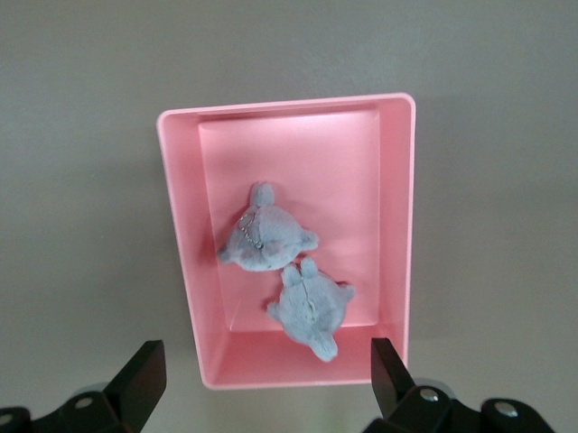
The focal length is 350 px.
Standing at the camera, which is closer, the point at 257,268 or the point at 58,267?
the point at 257,268

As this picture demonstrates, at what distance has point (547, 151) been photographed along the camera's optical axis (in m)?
0.421

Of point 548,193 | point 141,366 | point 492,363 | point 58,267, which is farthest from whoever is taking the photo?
point 492,363

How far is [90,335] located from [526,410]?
22.21 inches

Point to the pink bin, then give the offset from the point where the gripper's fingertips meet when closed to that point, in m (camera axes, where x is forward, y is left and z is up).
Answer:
[181, 234], offset (0.205, 0.105, 0.042)

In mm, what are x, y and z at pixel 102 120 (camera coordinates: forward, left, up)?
(422, 229, 119)

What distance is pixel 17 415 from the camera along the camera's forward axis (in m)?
0.098

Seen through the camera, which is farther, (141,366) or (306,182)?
(306,182)

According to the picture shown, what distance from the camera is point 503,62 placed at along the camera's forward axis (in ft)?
1.291

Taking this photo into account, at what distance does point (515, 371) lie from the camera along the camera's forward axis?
515 mm

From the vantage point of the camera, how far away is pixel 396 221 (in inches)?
15.31

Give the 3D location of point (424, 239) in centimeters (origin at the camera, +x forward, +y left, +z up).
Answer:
(45.8, -17.6, -2.8)

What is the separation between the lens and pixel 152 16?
38.8 centimetres

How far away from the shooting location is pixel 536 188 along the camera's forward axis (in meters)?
0.435

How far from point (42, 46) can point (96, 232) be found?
0.228 m

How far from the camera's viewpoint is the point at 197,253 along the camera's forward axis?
41.1 centimetres

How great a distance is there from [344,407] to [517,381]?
0.262m

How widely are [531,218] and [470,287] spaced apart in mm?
118
